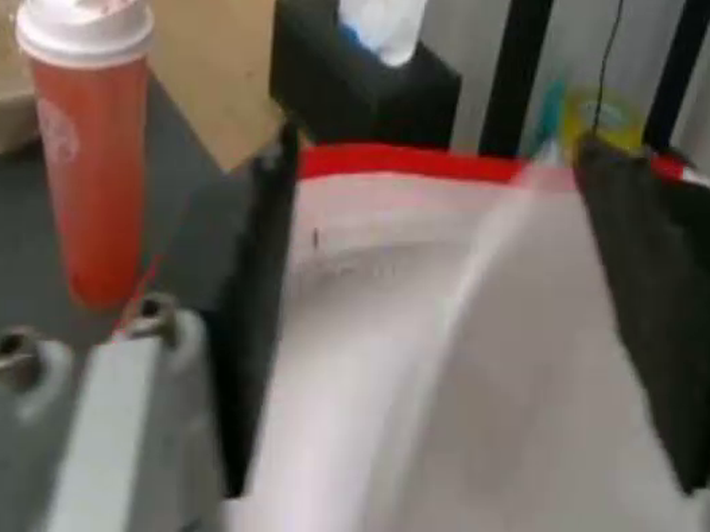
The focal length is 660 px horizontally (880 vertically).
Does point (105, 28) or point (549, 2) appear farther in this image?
point (549, 2)

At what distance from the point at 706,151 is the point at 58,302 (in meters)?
1.555

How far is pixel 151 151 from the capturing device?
704mm

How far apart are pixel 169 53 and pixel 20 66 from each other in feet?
0.622

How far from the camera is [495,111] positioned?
34.83 inches

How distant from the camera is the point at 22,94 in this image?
1.964 feet

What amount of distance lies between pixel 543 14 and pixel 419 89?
242mm

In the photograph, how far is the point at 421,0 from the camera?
66.1 centimetres

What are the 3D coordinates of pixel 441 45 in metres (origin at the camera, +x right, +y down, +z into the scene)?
(0.120, -0.231, 0.886)

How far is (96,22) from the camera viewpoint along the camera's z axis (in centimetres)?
43.4

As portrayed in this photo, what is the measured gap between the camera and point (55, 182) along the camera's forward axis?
487 mm

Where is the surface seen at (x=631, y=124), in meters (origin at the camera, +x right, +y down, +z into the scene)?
(0.396, -0.152, 0.903)

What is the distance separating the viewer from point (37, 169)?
25.96 inches

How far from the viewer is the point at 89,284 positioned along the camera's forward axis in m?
0.536

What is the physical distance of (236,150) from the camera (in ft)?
2.403

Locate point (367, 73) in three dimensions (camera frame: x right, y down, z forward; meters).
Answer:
(0.013, -0.154, 0.682)

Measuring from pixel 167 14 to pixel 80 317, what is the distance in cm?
45.9

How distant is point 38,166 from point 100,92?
10.05 inches

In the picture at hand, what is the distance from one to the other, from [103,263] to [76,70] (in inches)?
5.19
